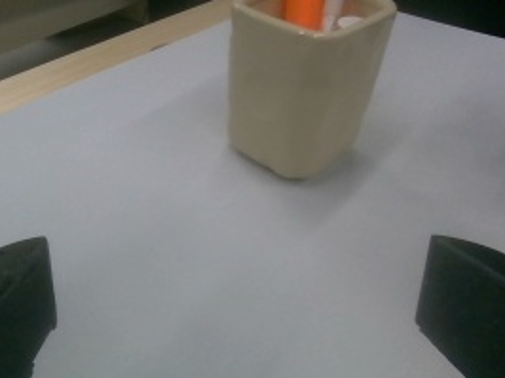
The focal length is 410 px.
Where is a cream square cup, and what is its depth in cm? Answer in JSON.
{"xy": [302, 71], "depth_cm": 23.4}
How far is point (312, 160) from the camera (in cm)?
28.0
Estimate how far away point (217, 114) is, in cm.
36.2
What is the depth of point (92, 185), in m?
0.301
